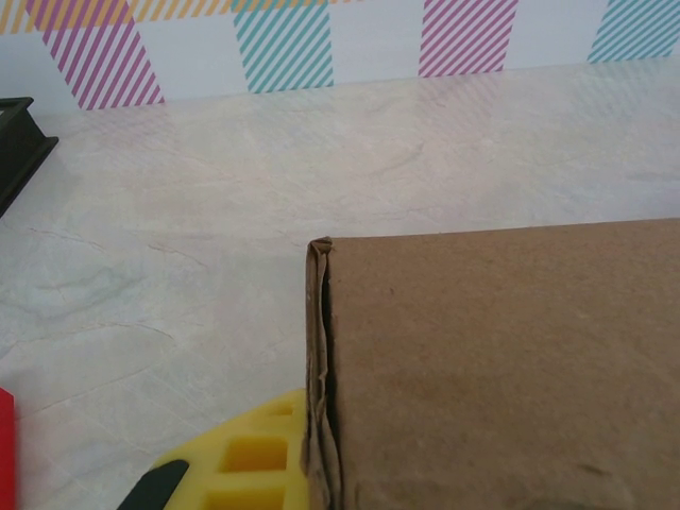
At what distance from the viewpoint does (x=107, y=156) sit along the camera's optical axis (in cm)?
36.9

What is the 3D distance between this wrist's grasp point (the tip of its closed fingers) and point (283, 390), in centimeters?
13.1

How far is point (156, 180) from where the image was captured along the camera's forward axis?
1.124 feet

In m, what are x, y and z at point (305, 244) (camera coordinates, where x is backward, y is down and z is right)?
(-0.284, -0.008, -0.019)

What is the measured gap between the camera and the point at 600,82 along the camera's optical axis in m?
0.40

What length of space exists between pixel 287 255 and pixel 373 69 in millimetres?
245

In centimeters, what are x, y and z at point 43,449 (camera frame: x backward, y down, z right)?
(-20.4, 9.5, -14.3)

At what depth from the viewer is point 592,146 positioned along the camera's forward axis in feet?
1.11

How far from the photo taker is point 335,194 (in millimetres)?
317

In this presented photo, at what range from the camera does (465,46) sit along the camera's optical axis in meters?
0.41

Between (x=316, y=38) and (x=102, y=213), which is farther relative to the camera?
(x=316, y=38)

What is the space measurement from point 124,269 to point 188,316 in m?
0.07

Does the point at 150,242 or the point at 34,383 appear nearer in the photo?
the point at 34,383

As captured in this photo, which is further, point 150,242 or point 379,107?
point 379,107

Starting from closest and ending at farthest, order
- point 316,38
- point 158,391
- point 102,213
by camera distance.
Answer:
point 158,391 → point 102,213 → point 316,38

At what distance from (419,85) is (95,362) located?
0.37 m

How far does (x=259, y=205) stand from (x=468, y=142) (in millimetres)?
182

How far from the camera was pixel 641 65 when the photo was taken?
0.42m

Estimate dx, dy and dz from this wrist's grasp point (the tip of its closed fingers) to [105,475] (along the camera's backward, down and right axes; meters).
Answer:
(-0.101, 0.068, -0.108)

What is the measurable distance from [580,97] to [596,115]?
1.23 inches

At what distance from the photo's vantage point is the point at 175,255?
285 mm

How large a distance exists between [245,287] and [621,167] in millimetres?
296

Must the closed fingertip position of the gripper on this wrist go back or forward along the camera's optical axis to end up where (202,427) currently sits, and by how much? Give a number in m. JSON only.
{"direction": "forward", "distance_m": 0.113}

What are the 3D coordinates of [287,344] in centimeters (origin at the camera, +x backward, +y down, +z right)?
(-23.5, 5.0, -2.6)

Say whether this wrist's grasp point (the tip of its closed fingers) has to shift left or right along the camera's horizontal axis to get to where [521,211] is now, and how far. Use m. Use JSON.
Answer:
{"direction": "right", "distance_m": 0.131}

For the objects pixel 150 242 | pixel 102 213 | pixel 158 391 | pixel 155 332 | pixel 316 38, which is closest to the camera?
pixel 158 391

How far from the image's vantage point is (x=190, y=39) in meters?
0.39
